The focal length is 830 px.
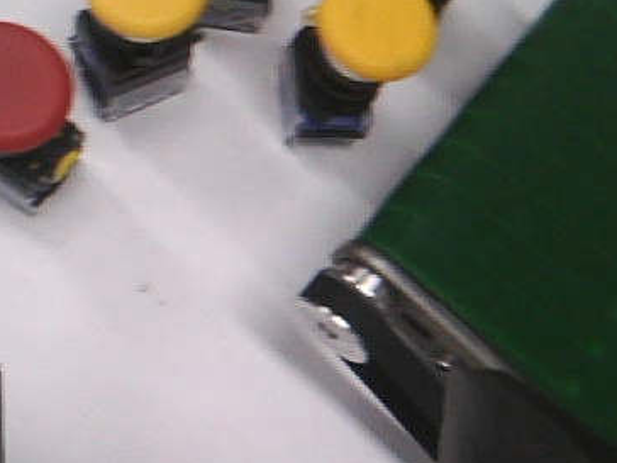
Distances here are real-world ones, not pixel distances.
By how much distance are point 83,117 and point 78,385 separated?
9.9 centimetres

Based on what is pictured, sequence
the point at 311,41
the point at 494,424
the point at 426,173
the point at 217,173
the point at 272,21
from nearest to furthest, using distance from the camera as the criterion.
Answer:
the point at 494,424, the point at 426,173, the point at 311,41, the point at 217,173, the point at 272,21

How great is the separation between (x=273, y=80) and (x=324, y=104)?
4.3cm

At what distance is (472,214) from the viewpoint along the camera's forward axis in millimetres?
262

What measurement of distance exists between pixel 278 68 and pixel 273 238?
69 mm

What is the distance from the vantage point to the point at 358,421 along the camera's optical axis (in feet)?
1.012

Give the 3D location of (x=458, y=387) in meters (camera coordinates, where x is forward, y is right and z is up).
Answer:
(0.126, 0.022, -0.023)

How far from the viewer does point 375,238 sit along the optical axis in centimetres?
25.3

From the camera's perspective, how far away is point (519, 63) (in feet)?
0.935

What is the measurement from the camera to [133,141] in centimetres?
31.0

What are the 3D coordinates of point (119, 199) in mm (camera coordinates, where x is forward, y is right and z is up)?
(303, -70, 12)

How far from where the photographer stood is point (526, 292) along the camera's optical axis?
0.261m

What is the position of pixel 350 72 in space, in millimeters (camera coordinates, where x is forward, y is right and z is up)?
(262, 13, 50)

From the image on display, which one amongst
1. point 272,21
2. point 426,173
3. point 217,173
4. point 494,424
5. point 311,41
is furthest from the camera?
point 272,21

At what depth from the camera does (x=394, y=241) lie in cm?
25.3

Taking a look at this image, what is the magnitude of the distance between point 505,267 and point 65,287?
15.0 cm

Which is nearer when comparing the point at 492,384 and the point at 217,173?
the point at 492,384

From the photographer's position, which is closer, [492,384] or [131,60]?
[492,384]

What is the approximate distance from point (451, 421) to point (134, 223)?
0.645ft

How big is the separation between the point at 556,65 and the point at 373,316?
110 millimetres

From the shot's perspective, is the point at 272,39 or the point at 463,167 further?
the point at 272,39

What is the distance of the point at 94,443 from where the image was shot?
0.281 m

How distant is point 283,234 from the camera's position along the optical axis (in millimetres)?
317
